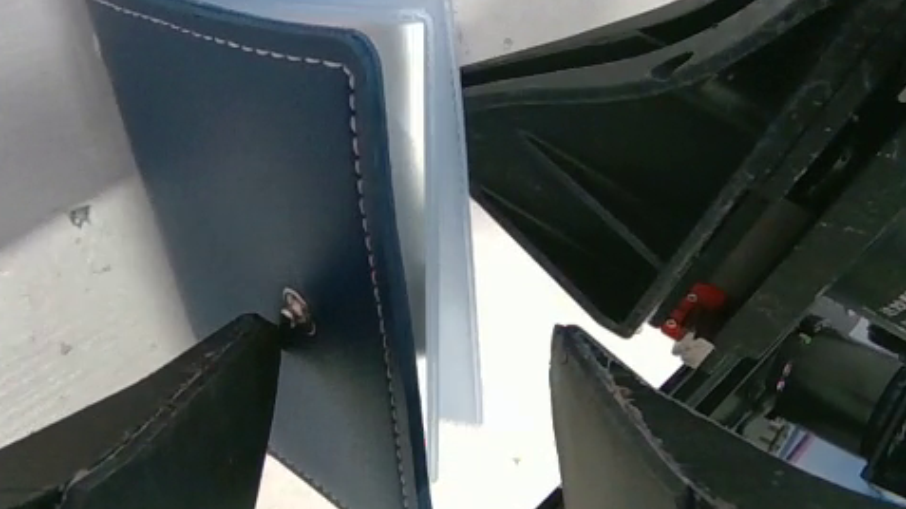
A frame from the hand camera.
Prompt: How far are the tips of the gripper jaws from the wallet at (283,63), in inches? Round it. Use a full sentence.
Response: The wallet at (283,63) lies roughly 2in from the fingertips.

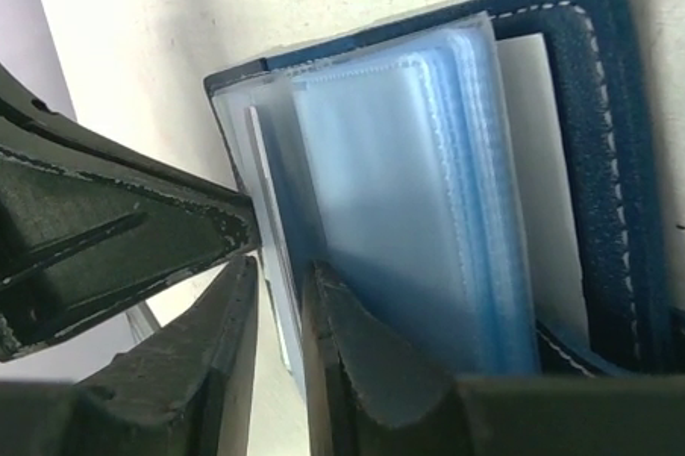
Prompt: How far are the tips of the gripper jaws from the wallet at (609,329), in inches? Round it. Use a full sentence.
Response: The wallet at (609,329) lies roughly 3in from the fingertips.

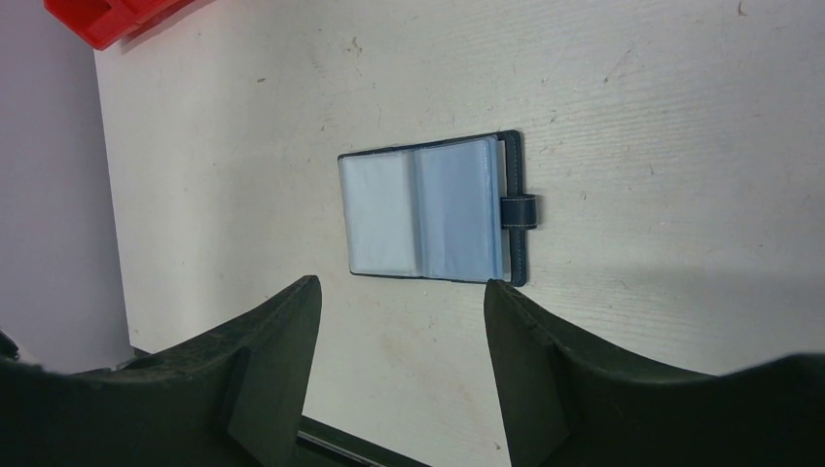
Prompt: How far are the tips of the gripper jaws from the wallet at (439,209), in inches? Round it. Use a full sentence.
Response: The wallet at (439,209) lies roughly 6in from the fingertips.

